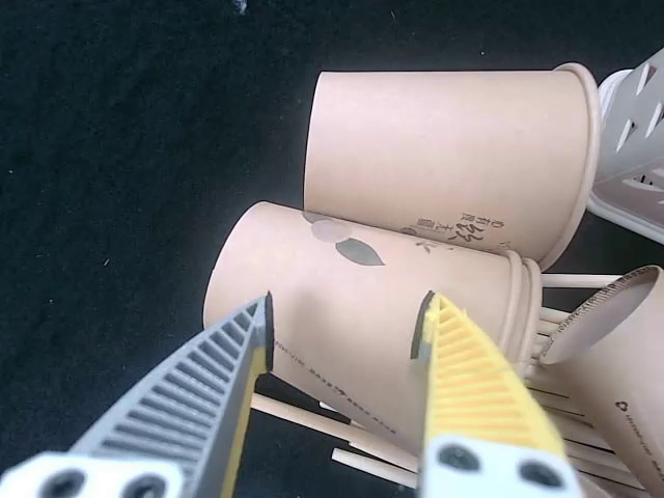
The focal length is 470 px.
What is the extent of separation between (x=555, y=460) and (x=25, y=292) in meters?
0.201

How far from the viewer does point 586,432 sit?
0.624ft

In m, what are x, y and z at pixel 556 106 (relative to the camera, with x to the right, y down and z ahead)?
(0.075, -0.043, 0.150)

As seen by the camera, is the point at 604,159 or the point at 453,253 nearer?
the point at 453,253

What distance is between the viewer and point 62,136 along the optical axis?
205 millimetres

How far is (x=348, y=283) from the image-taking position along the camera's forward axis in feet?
0.466

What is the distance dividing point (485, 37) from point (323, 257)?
14.3 cm

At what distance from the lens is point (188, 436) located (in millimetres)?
84

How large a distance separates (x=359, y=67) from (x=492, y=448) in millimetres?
178

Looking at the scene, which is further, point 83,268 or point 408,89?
point 83,268

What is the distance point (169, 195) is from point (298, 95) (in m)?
0.072

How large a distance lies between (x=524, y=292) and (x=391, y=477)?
10.0 centimetres

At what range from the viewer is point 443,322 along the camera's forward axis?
11.7 centimetres

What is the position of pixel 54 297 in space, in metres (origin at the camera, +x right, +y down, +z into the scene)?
(-0.110, 0.022, 0.196)

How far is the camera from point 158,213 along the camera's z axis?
202mm

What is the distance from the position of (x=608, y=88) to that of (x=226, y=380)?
210mm

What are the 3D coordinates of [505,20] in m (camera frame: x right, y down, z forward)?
(0.086, -0.103, 0.220)

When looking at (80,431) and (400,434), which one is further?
(80,431)

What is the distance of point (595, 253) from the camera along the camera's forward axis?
206 mm

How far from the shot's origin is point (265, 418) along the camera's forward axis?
0.191 m

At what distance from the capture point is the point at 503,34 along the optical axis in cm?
21.9
